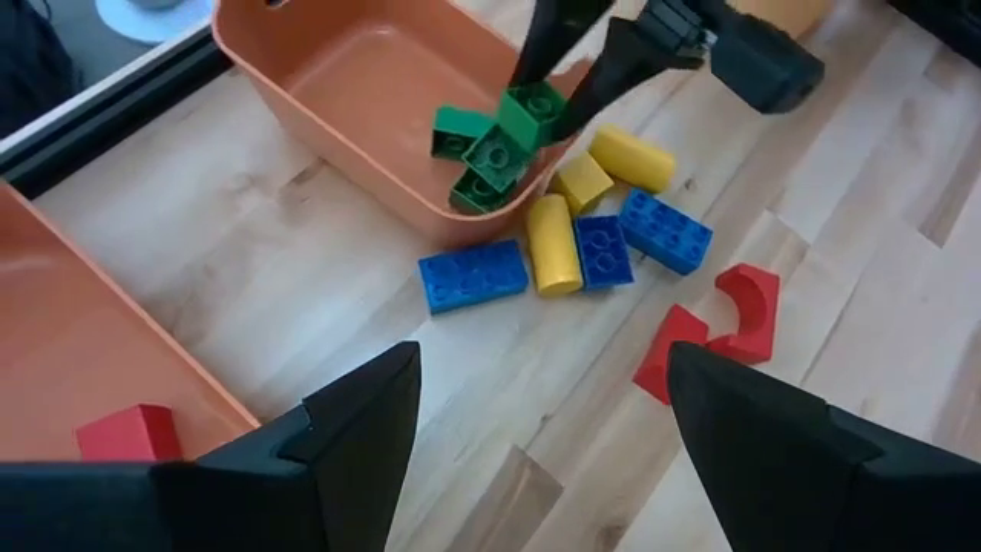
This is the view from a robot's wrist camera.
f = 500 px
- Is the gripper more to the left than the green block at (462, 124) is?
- no
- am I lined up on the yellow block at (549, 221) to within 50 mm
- yes
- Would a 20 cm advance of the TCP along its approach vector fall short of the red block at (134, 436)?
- no
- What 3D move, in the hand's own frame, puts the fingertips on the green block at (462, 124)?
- Shift 3.3 cm left, 4.0 cm up and 24.4 cm forward.
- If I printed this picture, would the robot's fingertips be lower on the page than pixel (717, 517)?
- No.
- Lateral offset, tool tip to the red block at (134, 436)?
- 18.8 cm left.
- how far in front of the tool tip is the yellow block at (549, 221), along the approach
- 21.6 cm ahead.
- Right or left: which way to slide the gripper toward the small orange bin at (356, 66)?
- For the small orange bin at (356, 66), it's left.
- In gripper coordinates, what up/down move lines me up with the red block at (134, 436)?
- The gripper's vertical error to the red block at (134, 436), expressed in its own frame, is 9.9 cm down.
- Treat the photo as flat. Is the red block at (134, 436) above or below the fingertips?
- The red block at (134, 436) appears below the fingertips in the photo.
